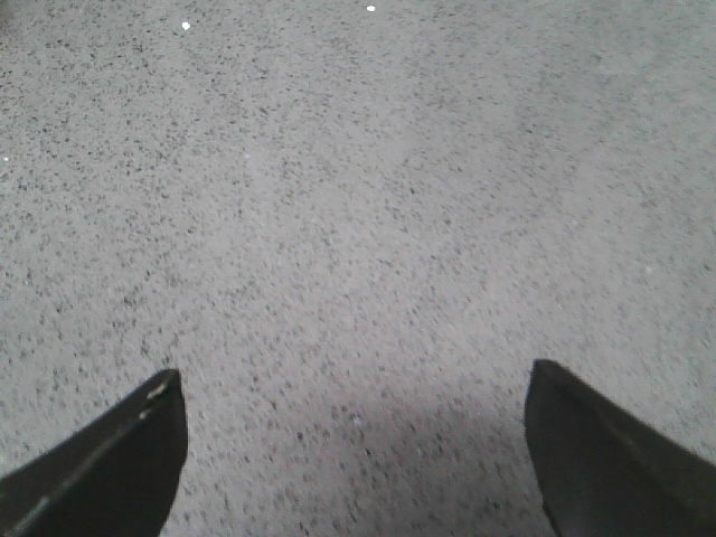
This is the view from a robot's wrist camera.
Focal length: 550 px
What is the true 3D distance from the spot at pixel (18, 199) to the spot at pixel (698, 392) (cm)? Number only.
35.7
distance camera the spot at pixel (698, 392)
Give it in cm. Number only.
27.8
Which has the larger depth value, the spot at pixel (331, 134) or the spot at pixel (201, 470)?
spot at pixel (331, 134)
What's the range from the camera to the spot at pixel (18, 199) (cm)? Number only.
28.3
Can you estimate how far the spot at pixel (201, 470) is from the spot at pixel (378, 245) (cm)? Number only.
13.7
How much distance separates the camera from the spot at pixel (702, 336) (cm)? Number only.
29.3
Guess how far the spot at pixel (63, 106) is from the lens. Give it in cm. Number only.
31.2
